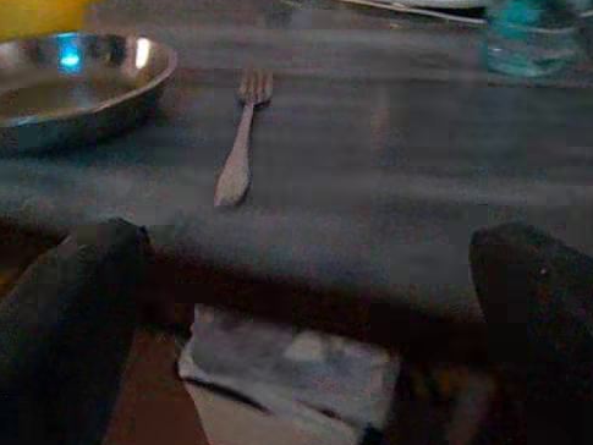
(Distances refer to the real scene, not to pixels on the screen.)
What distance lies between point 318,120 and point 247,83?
79 millimetres

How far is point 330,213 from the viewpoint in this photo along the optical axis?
242 millimetres

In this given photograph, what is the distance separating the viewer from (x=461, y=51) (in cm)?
46.1

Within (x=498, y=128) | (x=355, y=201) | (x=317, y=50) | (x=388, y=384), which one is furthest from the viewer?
(x=388, y=384)

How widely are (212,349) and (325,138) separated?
519 mm

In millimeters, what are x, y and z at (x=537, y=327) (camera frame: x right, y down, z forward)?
(38, 16, 77)

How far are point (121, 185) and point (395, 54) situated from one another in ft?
0.97

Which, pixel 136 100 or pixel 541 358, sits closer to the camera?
pixel 541 358

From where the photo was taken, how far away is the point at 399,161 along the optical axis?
0.924ft

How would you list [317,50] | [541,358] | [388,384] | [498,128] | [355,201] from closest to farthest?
[541,358], [355,201], [498,128], [317,50], [388,384]

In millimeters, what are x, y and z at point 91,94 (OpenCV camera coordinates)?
(-147, -91, 348)

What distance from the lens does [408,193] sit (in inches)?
10.01

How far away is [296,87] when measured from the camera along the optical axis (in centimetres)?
37.3

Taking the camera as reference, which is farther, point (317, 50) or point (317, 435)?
point (317, 435)

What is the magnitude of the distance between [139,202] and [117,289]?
6.99 inches

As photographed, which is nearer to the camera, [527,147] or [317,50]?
[527,147]

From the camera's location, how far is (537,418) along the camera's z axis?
0.08m

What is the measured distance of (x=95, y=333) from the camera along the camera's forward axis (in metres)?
0.07

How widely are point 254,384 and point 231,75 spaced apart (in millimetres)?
466

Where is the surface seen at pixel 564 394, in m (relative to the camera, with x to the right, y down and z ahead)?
(0.038, 0.025, 0.071)

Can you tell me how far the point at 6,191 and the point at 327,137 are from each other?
18.3 centimetres

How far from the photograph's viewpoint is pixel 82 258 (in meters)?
0.08

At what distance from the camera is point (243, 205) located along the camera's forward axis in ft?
0.82
